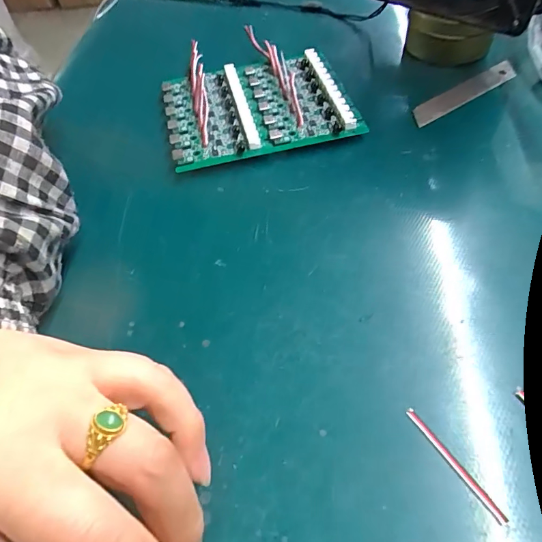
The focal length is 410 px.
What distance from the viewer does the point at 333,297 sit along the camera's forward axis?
0.21 metres

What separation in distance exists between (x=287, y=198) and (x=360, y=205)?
0.04 m

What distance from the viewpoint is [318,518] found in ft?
0.50

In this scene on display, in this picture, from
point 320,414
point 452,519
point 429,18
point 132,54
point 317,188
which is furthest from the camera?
point 132,54

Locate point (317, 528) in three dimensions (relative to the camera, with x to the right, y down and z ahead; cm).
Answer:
(1.7, 9.4, 15.2)

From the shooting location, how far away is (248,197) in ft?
0.82

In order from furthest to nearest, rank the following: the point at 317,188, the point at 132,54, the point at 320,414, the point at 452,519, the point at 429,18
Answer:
the point at 132,54 > the point at 429,18 > the point at 317,188 > the point at 320,414 > the point at 452,519

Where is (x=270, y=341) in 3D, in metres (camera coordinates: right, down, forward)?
(0.000, 0.034, 0.196)

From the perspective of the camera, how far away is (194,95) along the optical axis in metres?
0.30

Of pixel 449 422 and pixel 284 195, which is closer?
pixel 449 422

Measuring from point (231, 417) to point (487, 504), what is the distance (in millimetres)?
102

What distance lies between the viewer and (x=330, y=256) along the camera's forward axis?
0.725 ft

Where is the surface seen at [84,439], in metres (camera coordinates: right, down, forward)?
(-0.053, 0.048, 0.118)

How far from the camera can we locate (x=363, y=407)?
0.17 metres

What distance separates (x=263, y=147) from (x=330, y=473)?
0.19 m

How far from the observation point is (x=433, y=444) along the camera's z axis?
0.16 m

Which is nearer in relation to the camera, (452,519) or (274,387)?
(452,519)

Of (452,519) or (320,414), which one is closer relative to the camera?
(452,519)

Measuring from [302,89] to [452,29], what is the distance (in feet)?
0.36

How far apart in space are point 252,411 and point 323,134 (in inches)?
7.03

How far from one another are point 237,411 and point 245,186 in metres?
0.14

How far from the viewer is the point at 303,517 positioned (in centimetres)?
15.4

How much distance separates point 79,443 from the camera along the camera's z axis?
11.7 centimetres
